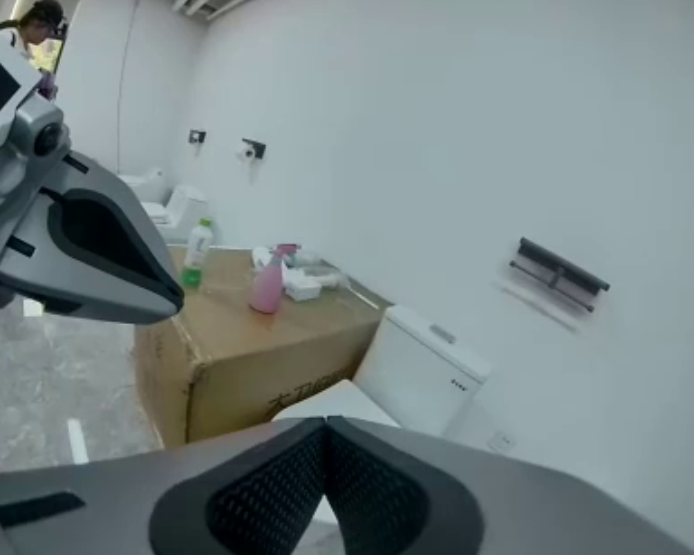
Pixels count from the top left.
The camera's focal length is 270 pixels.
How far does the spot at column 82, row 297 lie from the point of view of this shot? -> Roughly 9.6 cm.
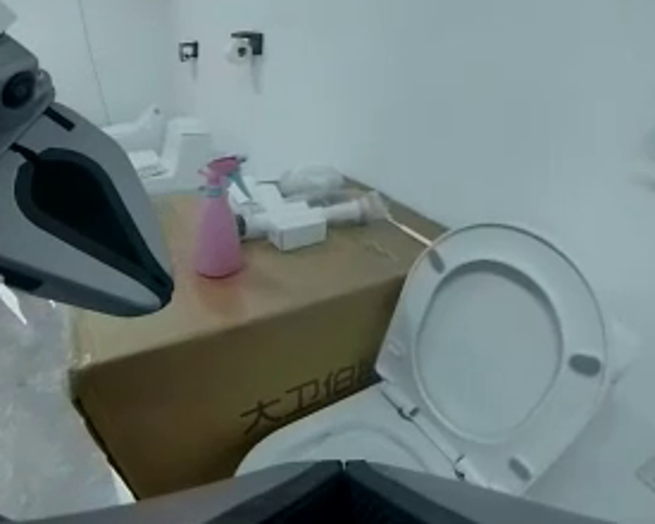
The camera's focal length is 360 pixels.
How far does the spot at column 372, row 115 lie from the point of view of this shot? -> Roughly 103.7 cm.
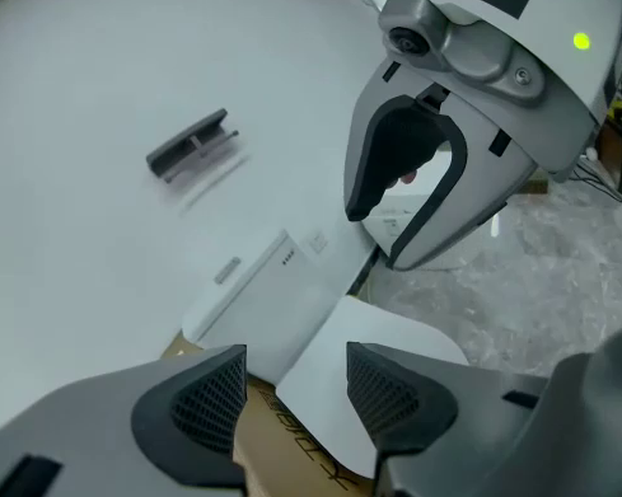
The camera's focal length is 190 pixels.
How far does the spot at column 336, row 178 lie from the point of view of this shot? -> Roughly 95.8 cm.
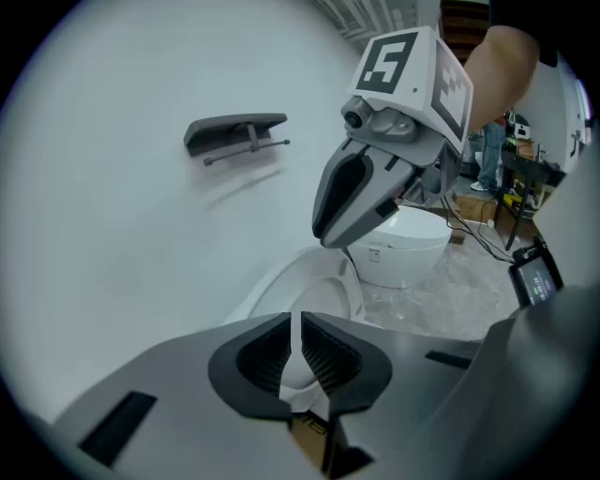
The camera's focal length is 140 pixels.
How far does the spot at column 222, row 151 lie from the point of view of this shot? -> Roughly 32.4 cm.
